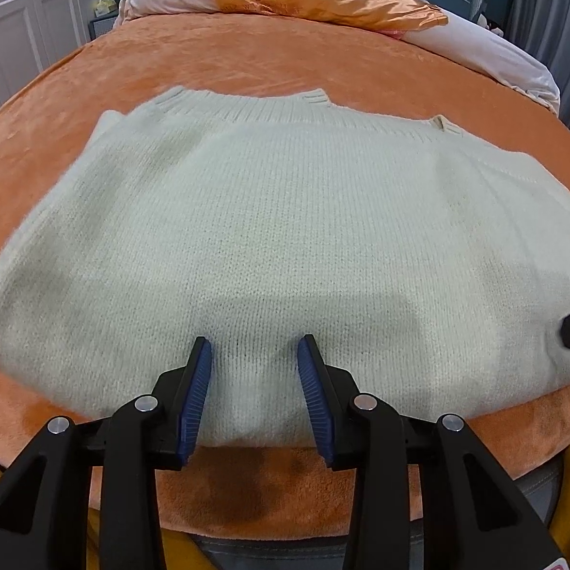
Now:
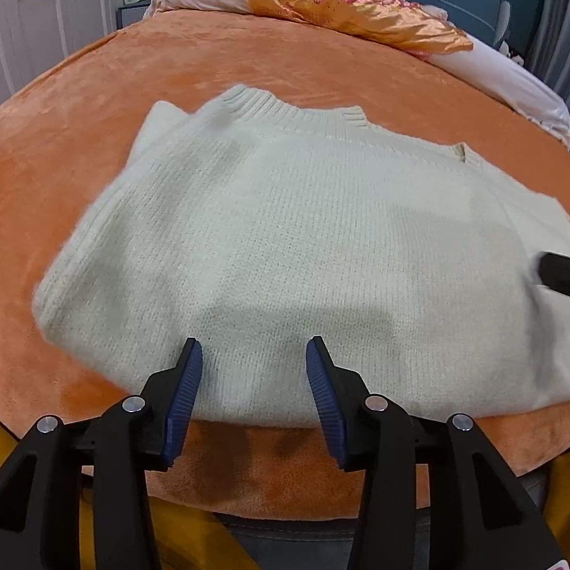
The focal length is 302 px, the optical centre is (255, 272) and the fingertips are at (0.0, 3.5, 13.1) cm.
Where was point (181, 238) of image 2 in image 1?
[108, 255]
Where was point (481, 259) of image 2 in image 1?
[469, 233]
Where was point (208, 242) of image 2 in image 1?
[137, 255]
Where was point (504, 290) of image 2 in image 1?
[497, 265]
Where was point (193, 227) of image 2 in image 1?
[121, 242]
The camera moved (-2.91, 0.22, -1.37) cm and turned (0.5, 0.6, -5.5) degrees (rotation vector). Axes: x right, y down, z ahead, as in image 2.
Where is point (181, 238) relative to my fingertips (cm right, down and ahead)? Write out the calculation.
Match in image 1: (108, 255)
Lens distortion: too large to triangulate
Depth by eye ≈ 13.4 cm
Right of the camera = (x - centre x) · depth / focal length = (181 - 255) · 13.4 / 302 = -3.3 cm
Down from the camera = (y - centre y) · depth / focal length = (238 - 272) · 13.4 / 302 = -1.5 cm
Offset = (right, down, depth) - fingertips = (-3.3, -1.5, 13.4) - (0.0, 3.5, 13.1) = (-3.3, -5.0, 0.3) cm
Between the fingers? no
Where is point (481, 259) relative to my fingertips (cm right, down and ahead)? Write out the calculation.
Match in image 1: (469, 233)
Lens distortion: too large to triangulate
Depth by eye ≈ 15.2 cm
Right of the camera ≈ 14.4 cm
Down from the camera ≈ -0.9 cm
Offset = (right, down, depth) - fingertips = (14.4, -0.9, 15.2) - (0.0, 3.5, 13.1) = (14.4, -4.4, 2.1) cm
Between the fingers? no
